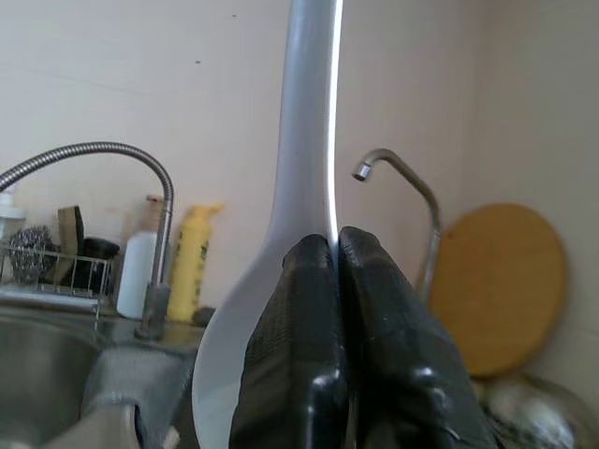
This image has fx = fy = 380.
**Depth reading at the point at column 144, row 312, in centimeters?**
52.2 centimetres

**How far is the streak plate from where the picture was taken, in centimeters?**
No streak plate in view, so I can't say.

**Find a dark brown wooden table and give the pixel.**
There isn't a dark brown wooden table in this view.

**From the camera, how far is the yellow bottle, in centimeters?**
60.6 centimetres

